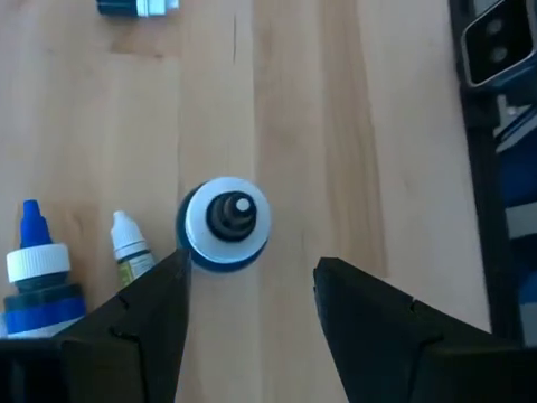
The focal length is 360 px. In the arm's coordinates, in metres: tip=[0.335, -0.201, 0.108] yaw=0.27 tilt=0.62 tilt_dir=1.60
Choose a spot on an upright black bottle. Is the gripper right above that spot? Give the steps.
Upright black bottle: at (225, 222)
Spot straight below the gripper: (213, 281)
Offset right in the picture ≈ -0.010 m, after correcting for the viewing angle (in raw pixels, the point is right of the landing spot)
Offset up in the picture ≈ 0.014 m
Picture right, in the arm's axes = (cos(yaw), sin(yaw)) = (cos(0.27), sin(0.27)) = (0.964, 0.267)
Picture up, in the arm's axes = (-sin(yaw), cos(yaw)) = (-0.267, 0.964)
Move = offset right × picture right + offset up × picture up = -0.010 × (0.964, 0.267) + 0.014 × (-0.267, 0.964) = (-0.013, 0.011) m
New position = tip + move = (0.335, -0.201) + (-0.013, 0.011) = (0.322, -0.190) m
Distance to move = √((-0.013)² + 0.011²) = 0.017 m
Lined up (within 0.02 m)? 0.017 < 0.02, so yes
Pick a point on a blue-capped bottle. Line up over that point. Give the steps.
Blue-capped bottle: at (36, 269)
Spot straight below the gripper: (213, 281)
Offset right in the picture ≈ -0.085 m
Offset up in the picture ≈ 0.004 m
Picture right, in the arm's axes = (cos(yaw), sin(yaw)) = (cos(0.27), sin(0.27)) = (0.964, 0.267)
Picture up, in the arm's axes = (-sin(yaw), cos(yaw)) = (-0.267, 0.964)
Move = offset right × picture right + offset up × picture up = -0.085 × (0.964, 0.267) + 0.004 × (-0.267, 0.964) = (-0.083, -0.019) m
New position = tip + move = (0.335, -0.201) + (-0.083, -0.019) = (0.252, -0.220) m
Distance to move = √((-0.083)² + (-0.019)²) = 0.085 m
Lined up before moving (within 0.02 m)? 0.085 ≥ 0.02, so no
